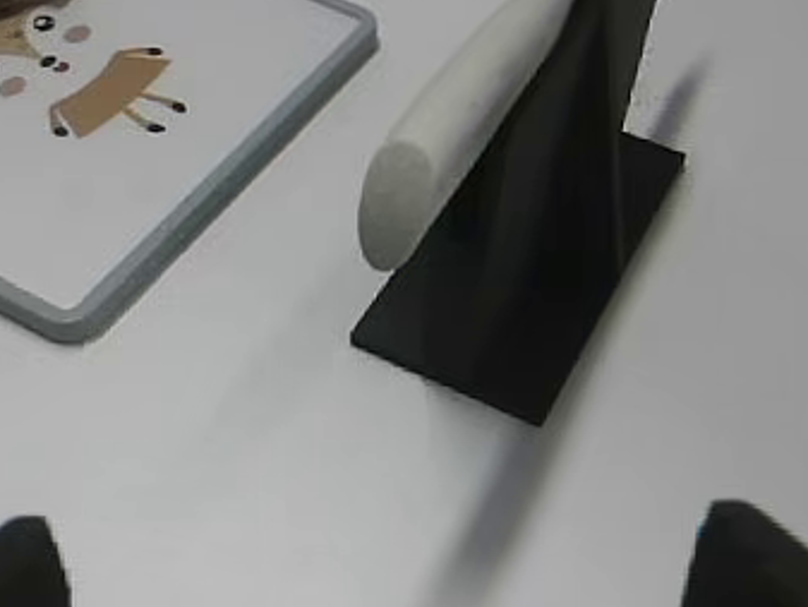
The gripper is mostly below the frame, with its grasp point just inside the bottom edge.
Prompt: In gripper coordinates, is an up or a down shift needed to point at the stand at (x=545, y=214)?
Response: Down.

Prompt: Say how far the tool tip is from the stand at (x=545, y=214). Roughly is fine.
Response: Roughly 12 in.

